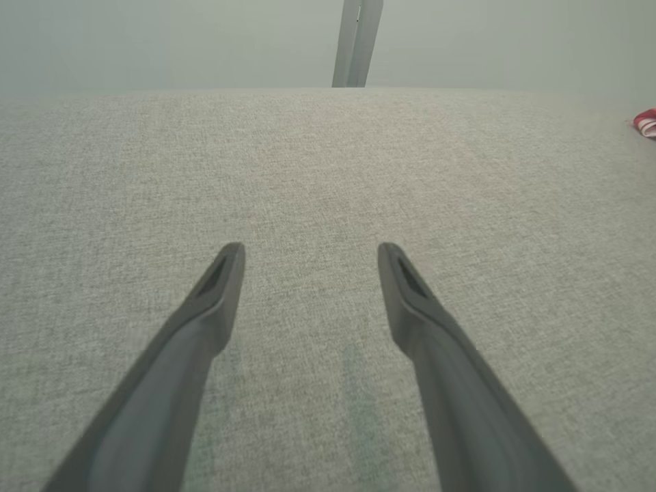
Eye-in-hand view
- measured depth of the pale metal post @ x=357, y=42: 0.60 m.
- point x=70, y=40 depth from viewpoint: 0.45 m.
- more distant: point x=633, y=260 or point x=414, y=408: Point x=633, y=260.
- Euclidean distance the pale metal post @ x=357, y=42 to point x=283, y=321: 0.62 m.
- point x=164, y=219 vs point x=24, y=337 nearer: Point x=24, y=337.
- direct distance point x=633, y=260–point x=24, y=337: 0.30 m.
- point x=26, y=403 z-depth: 0.10 m.
